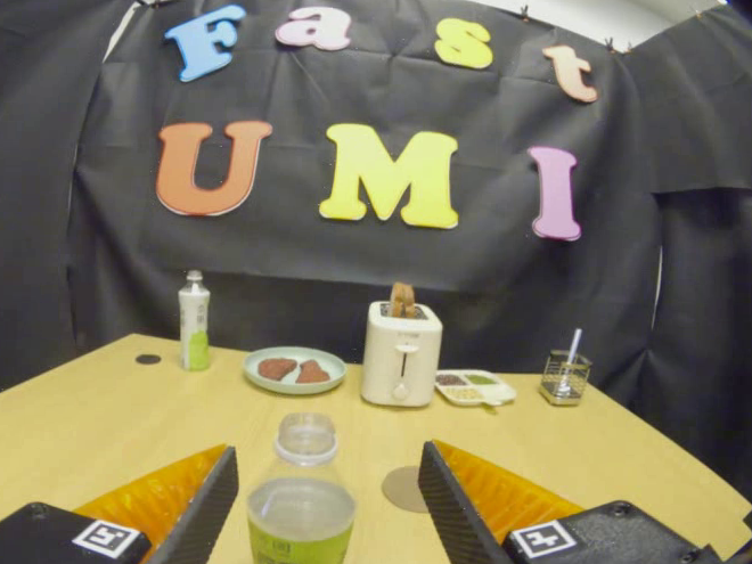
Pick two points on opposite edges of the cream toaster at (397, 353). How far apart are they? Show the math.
True span ≈ 11.8 cm
Edges: (365, 351), (437, 357)
Span in pixels = √((437 − 365)² + (357 − 351)²) = 72 px
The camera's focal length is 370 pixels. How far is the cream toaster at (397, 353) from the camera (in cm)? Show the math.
Depth = focal length × true span ÷ span in pixels = 370 × 11.8 ÷ 72 = 60.6 cm
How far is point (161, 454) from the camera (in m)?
0.37
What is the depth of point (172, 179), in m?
0.84
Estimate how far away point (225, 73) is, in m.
0.82
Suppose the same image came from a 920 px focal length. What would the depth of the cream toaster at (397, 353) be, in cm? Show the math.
Depth = focal length × true span ÷ span in pixels = 920 × 11.8 ÷ 72 = 150.8 cm
